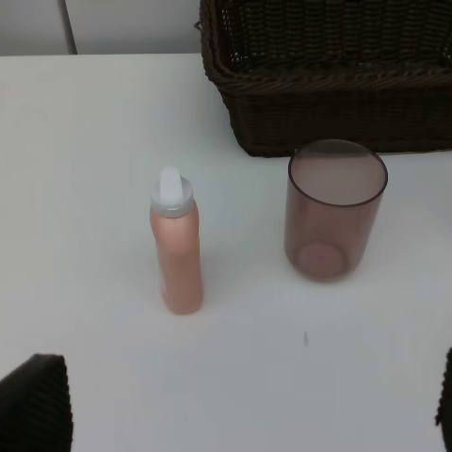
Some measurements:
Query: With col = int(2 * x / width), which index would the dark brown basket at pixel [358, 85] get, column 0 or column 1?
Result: Column 1
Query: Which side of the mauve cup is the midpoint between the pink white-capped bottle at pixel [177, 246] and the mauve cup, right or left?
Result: Left
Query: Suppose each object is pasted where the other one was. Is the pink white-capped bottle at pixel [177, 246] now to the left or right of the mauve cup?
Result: Right
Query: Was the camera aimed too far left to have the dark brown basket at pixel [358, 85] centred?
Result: Yes
